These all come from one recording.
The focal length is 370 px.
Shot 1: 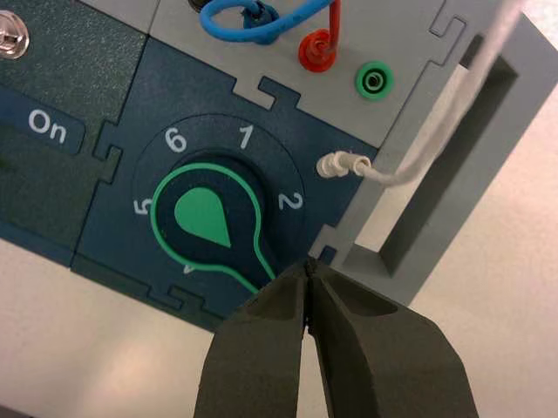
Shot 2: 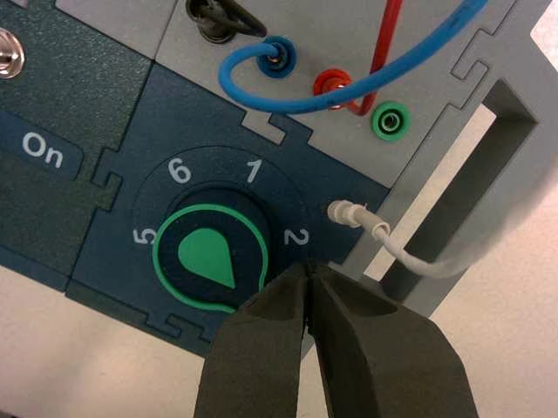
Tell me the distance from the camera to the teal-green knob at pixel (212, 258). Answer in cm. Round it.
13

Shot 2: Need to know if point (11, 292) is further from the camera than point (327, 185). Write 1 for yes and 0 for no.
1

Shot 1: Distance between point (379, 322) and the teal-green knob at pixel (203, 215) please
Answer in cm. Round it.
8

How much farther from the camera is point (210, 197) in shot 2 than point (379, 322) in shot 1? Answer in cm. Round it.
5

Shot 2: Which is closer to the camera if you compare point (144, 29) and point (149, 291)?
point (144, 29)

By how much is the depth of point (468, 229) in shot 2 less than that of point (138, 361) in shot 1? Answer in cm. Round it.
14

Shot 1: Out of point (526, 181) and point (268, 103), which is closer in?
point (268, 103)

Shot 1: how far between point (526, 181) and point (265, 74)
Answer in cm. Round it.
19

